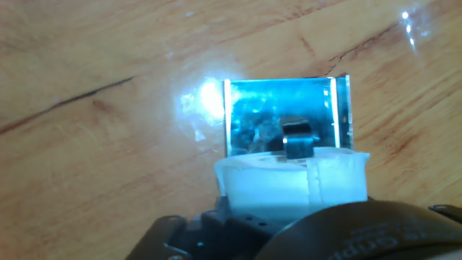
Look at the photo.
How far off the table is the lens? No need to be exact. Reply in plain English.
The camera is 27 centimetres above the table.

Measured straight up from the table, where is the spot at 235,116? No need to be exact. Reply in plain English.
The spot at 235,116 is 0 centimetres above the table.

